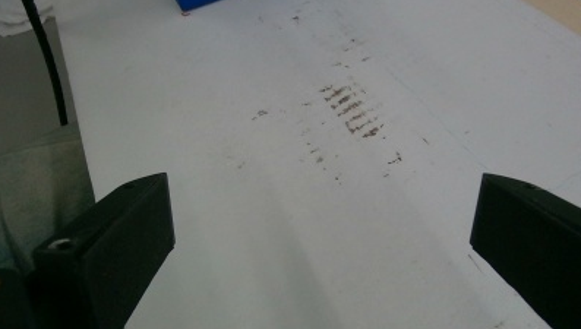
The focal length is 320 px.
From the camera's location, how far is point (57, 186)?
39.9 cm

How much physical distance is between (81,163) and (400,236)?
40.1 centimetres

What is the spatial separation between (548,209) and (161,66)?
1.156ft

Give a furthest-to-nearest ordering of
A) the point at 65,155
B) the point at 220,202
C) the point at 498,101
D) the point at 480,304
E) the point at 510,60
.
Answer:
the point at 65,155, the point at 510,60, the point at 498,101, the point at 220,202, the point at 480,304

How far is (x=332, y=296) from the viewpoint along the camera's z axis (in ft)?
0.719

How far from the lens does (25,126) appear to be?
44.71 inches

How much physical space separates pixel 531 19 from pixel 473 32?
0.071 meters

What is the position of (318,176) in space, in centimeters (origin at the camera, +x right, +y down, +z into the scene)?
(2.3, 1.0, 26.6)

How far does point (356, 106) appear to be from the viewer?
0.301 metres

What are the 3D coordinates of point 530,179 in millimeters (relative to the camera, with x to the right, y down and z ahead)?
(196, 12, 256)

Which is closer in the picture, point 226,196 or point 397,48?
point 226,196

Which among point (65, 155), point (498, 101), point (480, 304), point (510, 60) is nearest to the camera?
point (480, 304)

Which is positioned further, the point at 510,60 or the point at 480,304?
the point at 510,60

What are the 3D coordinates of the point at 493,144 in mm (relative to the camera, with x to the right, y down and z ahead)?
(176, -18, 273)

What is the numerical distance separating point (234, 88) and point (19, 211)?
1.009ft

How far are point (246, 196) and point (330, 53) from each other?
0.182 m

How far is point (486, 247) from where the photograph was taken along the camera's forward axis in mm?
91

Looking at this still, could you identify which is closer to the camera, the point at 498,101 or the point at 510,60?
the point at 498,101

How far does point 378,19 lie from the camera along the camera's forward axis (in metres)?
0.362

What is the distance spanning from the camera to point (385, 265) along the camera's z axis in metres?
0.227

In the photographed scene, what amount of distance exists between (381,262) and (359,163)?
8.4cm

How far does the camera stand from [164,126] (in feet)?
0.983

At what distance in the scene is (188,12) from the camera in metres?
0.385
